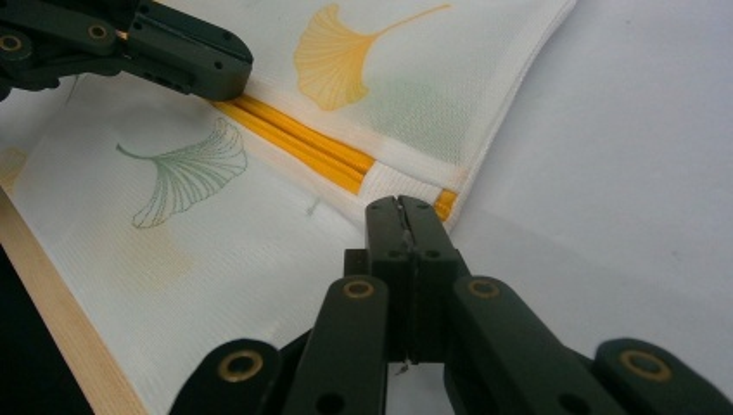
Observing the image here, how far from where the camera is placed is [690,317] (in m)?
0.083

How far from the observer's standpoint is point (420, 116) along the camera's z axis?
120 millimetres

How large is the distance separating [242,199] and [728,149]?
0.460 feet

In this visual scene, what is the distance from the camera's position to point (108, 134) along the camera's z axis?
178 millimetres

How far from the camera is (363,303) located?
0.201 ft

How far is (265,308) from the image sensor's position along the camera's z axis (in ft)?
0.390

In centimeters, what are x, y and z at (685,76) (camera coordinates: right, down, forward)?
(8.6, -3.5, 9.9)

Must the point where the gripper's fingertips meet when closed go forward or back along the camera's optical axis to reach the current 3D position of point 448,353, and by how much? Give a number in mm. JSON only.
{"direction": "back", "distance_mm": 42}

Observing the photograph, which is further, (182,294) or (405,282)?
(182,294)

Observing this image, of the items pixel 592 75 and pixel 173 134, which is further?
pixel 173 134

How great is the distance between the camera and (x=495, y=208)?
104mm

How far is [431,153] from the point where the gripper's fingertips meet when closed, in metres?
0.027

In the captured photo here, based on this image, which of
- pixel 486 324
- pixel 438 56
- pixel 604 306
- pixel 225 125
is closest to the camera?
pixel 486 324

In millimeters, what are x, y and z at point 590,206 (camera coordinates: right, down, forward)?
(59, 0, 97)

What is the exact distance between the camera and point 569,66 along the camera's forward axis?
0.364 ft

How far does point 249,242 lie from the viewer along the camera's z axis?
12.9cm

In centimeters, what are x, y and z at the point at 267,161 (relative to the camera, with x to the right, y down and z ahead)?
(-3.6, -1.7, 13.7)

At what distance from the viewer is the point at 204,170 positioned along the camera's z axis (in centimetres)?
14.7

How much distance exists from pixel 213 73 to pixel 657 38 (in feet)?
0.457

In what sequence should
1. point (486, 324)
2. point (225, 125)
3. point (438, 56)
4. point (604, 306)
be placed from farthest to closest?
point (225, 125)
point (438, 56)
point (604, 306)
point (486, 324)

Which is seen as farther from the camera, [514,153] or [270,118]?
[270,118]

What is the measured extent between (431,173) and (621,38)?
0.222 feet

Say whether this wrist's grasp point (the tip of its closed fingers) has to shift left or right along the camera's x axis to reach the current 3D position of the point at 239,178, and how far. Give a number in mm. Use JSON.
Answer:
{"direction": "left", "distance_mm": 56}

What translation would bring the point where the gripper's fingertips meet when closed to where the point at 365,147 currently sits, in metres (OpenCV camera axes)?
(-0.009, -0.028, 0.010)

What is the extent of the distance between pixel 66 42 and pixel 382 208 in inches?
4.39

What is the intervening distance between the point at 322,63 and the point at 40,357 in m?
0.182
